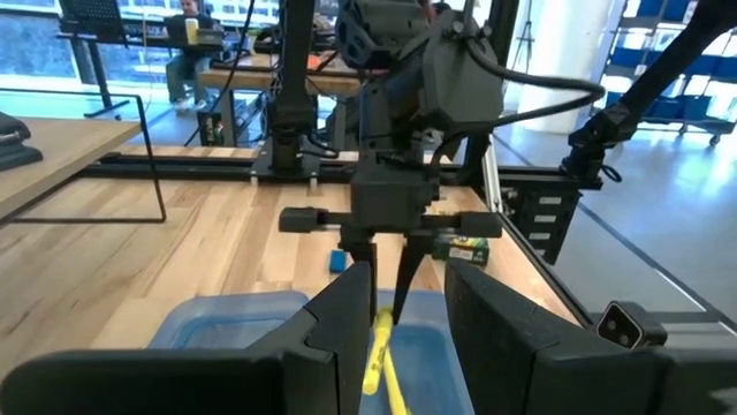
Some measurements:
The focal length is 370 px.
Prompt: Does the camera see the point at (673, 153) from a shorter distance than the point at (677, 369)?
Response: no

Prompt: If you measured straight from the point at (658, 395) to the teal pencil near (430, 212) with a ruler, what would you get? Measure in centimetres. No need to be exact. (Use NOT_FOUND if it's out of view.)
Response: NOT_FOUND

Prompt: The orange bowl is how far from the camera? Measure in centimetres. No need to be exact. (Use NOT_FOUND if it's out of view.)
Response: NOT_FOUND

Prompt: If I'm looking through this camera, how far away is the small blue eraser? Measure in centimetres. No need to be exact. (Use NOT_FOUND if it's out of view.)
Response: 48 centimeters

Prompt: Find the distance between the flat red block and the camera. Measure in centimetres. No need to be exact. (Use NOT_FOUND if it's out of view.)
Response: NOT_FOUND

